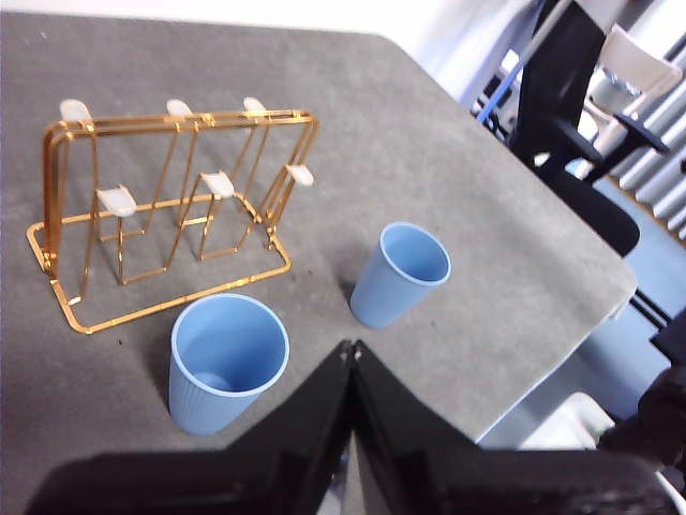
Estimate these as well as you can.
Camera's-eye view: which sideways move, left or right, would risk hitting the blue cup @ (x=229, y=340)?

Left.

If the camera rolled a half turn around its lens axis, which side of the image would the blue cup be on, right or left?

Right.

